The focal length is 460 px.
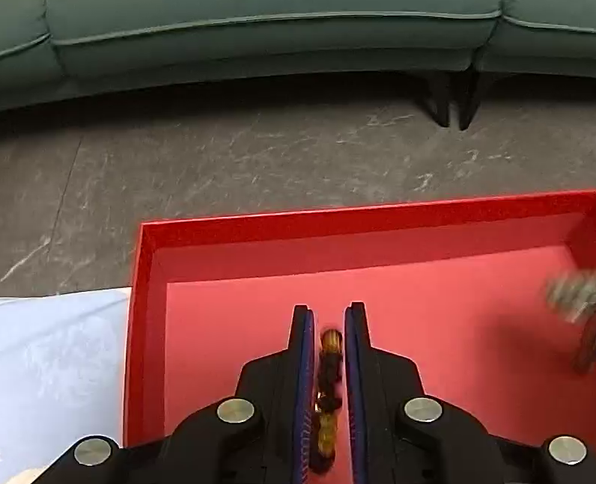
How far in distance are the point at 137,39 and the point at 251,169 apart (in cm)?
32.3

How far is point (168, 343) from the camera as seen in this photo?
21.4 centimetres

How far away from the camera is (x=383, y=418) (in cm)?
8.0

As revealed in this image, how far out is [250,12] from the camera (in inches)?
22.75

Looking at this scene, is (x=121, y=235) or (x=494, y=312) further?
(x=121, y=235)

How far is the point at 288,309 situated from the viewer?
0.227 meters

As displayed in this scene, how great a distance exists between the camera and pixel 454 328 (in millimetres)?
221

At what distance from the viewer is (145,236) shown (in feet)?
0.650

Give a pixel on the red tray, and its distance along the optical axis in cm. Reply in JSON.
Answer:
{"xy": [480, 221], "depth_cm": 22.1}

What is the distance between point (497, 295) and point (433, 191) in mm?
593

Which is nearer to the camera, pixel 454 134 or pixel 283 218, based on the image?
pixel 283 218

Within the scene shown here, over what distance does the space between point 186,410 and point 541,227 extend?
205mm

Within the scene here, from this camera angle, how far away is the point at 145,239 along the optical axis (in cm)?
19.8

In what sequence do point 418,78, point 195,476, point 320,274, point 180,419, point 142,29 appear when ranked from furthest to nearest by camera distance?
point 418,78, point 142,29, point 320,274, point 180,419, point 195,476

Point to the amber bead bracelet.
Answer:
[328,396]

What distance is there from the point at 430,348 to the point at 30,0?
71.1 cm

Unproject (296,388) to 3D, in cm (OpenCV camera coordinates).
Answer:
(-0.1, 3.0, 9.1)

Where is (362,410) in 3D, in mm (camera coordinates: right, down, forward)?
(12, 32, 84)

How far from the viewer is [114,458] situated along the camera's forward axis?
0.068 meters
